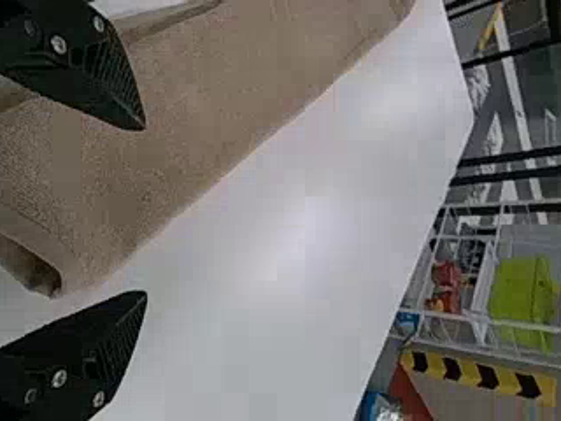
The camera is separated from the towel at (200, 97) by thirty-eight centimetres.
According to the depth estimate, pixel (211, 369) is thirty-eight centimetres from the camera.
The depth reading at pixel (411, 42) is seventy-eight centimetres.
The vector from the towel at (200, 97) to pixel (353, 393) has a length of forty-seven centimetres.
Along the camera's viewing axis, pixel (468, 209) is two hundred eleven centimetres out.
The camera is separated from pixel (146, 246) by thirty-four centimetres.
